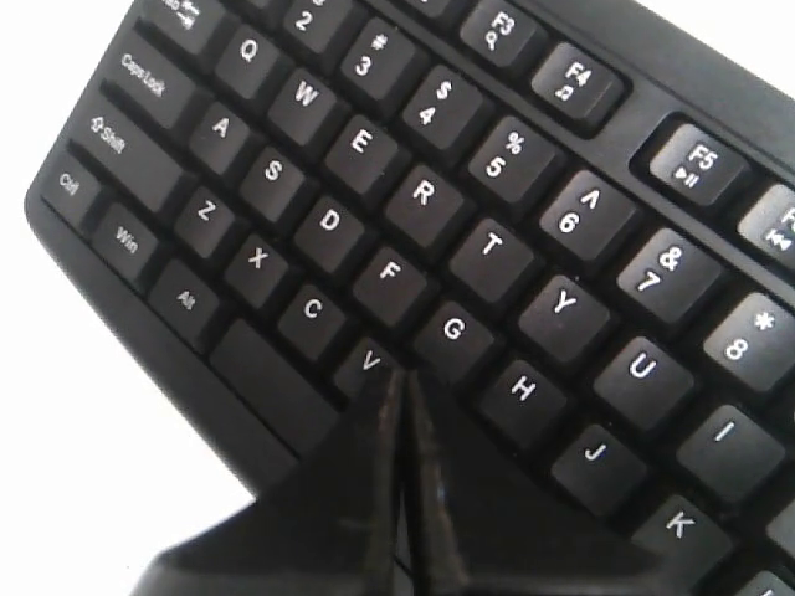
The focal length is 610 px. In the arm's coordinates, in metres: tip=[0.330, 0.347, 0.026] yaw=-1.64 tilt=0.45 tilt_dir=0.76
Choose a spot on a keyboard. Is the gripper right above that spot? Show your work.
Keyboard: at (422, 191)
Spot straight below the gripper: (427, 420)
Error right in the picture ≈ -0.003 m
Error up in the picture ≈ 0.051 m
Picture right, in the arm's axes = (cos(yaw), sin(yaw)) = (cos(-1.64), sin(-1.64)) = (-0.069, -0.998)
Picture up, in the arm's axes = (-sin(yaw), cos(yaw)) = (0.998, -0.069)
Move = error right × picture right + error up × picture up = -0.003 × (-0.069, -0.998) + 0.051 × (0.998, -0.069) = (0.051, -0.001) m
Goal = tip + move = (0.330, 0.347) + (0.051, -0.001) = (0.381, 0.346) m
Distance to move = √(0.051² + (-0.001)²) = 0.051 m
Lined up (within 0.02 m)? 0.051 ≥ 0.02, so no
